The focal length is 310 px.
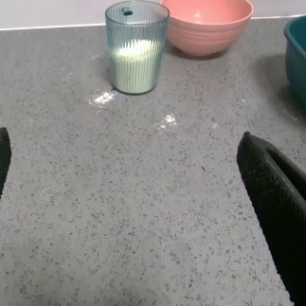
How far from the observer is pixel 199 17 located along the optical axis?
0.573m

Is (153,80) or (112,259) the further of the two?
(153,80)

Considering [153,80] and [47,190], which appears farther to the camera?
[153,80]

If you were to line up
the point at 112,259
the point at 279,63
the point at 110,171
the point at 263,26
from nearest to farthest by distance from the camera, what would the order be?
the point at 112,259, the point at 110,171, the point at 279,63, the point at 263,26

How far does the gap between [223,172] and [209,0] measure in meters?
0.357

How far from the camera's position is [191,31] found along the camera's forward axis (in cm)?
48.2

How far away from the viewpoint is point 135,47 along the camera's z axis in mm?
398

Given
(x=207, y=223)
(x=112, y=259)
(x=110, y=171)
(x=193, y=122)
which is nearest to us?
(x=112, y=259)

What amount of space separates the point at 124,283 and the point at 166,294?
35 millimetres

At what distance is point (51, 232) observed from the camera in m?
0.285

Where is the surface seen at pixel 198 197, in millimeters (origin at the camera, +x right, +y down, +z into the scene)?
(46, 47, 335)

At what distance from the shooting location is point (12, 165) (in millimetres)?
340

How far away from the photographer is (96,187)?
1.079ft

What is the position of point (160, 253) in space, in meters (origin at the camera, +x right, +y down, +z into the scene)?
(0.006, 0.092, 0.284)

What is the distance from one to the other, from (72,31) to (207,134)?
37.4cm

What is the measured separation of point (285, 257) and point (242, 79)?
1.459 ft

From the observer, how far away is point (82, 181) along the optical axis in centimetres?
33.3

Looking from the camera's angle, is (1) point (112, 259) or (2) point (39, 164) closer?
(1) point (112, 259)

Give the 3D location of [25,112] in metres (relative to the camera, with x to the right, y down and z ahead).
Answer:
(-0.181, -0.058, 0.410)

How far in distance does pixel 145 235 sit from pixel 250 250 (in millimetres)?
95

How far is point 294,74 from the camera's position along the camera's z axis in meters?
0.438

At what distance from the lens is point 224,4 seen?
0.562 metres

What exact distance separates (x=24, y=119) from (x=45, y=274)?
226 mm
